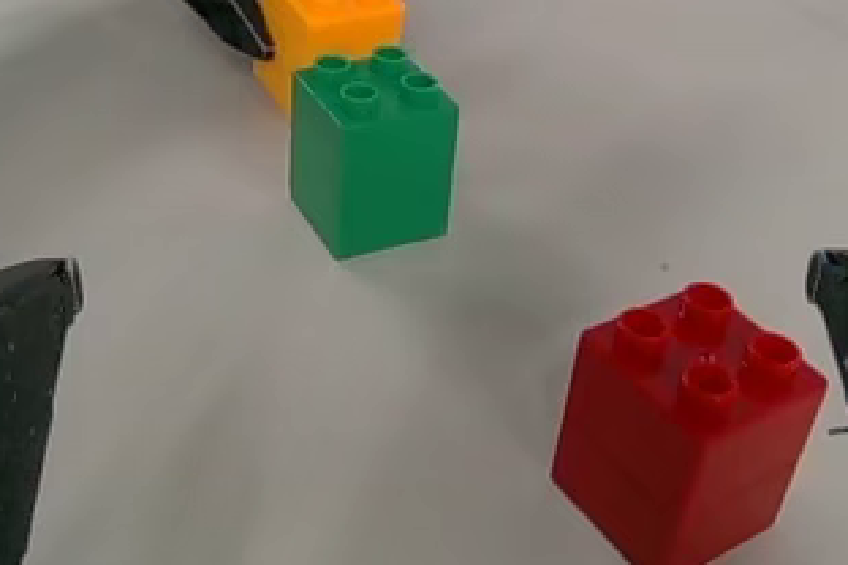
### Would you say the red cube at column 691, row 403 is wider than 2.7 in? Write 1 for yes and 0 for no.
0

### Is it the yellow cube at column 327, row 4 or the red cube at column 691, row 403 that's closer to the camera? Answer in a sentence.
Looking at the yellow cube at column 327, row 4 and the red cube at column 691, row 403, what sits nearer the lens is the red cube.

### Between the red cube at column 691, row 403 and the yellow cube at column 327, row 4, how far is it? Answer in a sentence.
Measured point to point, the yellow cube at column 327, row 4 and the red cube at column 691, row 403 are 6.4 in apart.

